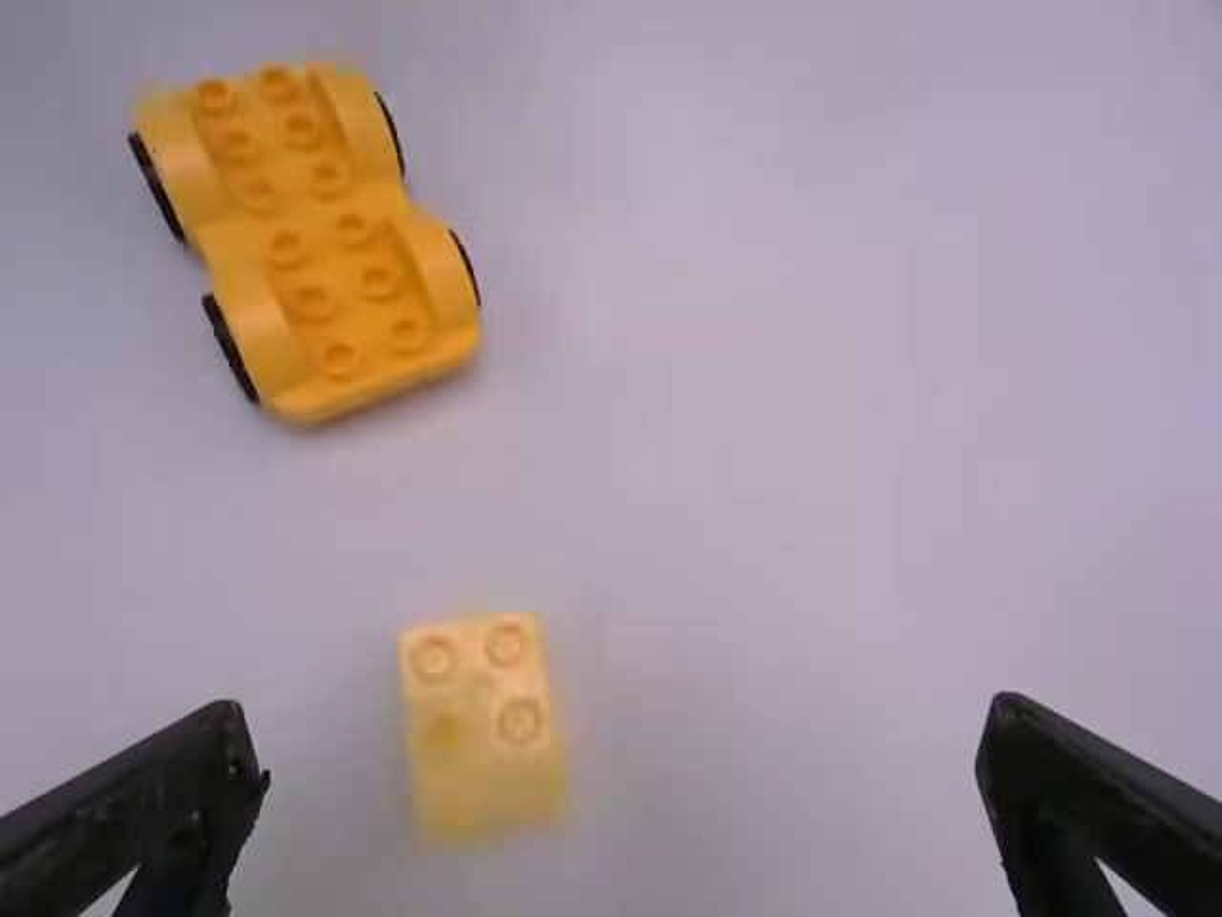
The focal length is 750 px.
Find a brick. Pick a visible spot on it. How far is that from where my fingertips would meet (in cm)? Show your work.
Where the fingertips would meet: at (618, 742), depth ~ 9.5 cm
Brick: at (480, 725), depth ~ 15.6 cm
Ahead = object depth - fingertip depth = 15.6 - 9.5 = 6.1 cm
Right of the fingertips ~ -2.8 cm
Down from the fingertips ~ 1.9 cm
Distance = sqrt(ahead**2 + right**2 + down**2) = sqrt(6.1**2 + (-2.8)**2 + 1.9**2) = 7.0 cm
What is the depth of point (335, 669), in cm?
17.2
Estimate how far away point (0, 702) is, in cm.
15.5
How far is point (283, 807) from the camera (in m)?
0.161
